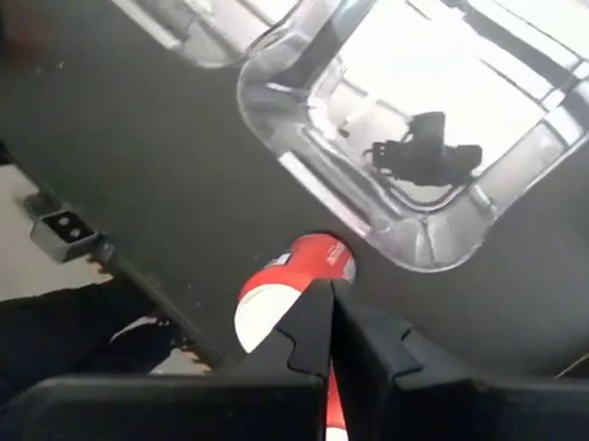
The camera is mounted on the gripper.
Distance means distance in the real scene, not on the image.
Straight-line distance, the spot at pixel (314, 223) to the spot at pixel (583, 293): 21.9 centimetres.
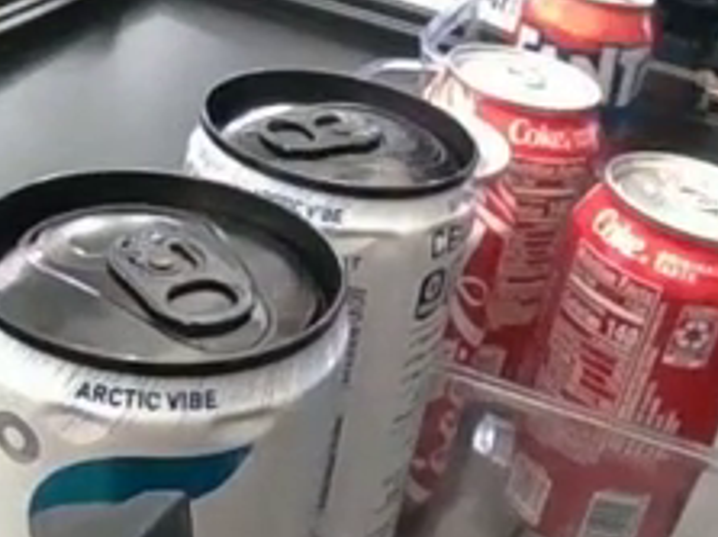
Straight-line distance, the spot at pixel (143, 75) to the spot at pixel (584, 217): 38.3 centimetres.
